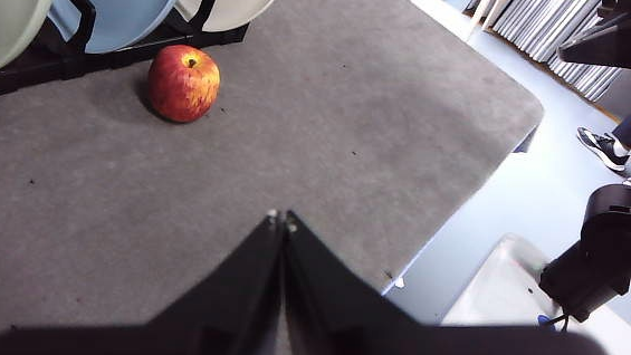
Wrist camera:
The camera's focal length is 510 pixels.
From the image, the width of the apple at (182, 72) is estimated at 0.068 m.
The scene depth at the rack at (51, 58) is 0.495 m.
